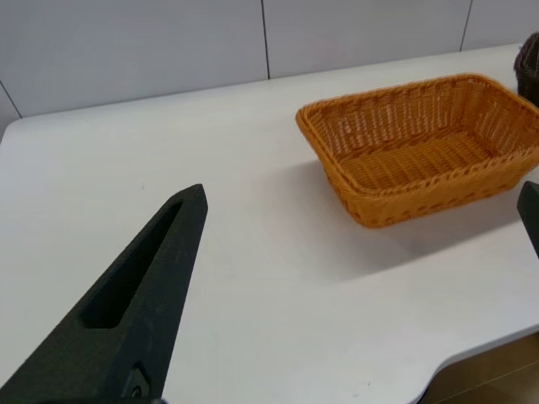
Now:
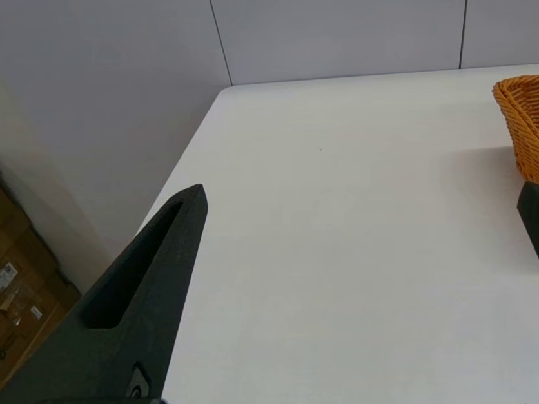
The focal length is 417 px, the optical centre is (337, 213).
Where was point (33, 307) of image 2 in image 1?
out of view
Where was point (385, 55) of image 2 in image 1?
[193, 71]
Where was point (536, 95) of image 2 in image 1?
[333, 115]
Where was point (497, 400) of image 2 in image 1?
[334, 398]
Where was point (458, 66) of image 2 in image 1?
[267, 77]
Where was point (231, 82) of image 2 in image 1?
[19, 113]
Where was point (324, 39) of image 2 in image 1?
[122, 61]
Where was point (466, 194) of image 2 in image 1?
[288, 214]
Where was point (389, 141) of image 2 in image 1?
[210, 167]
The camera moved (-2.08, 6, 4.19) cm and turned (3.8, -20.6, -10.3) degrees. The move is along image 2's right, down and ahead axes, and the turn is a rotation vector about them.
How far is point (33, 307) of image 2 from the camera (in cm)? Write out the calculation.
Same point in image 1: out of view, so can't triangulate
Depth by eye ≈ 100.1 cm
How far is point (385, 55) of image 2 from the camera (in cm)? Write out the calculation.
Same point in image 1: (193, 71)
Lens distortion: small
Without the rotation = (193, 71) rotated by (-3.8, 20.6, 10.3) degrees = (372, 98)
Parallax in y = 98 − 55 = 43 px
Pixels from centre = 98 − 213 = -115 px
Depth = (focal length × move down − pixels from centre × move ahead) / parallax = (417 × 6 − (-115) × 4.19) / 43 = (2502 − (-481.85)) / 43 = 2983.85 / 43 = 69.4 cm
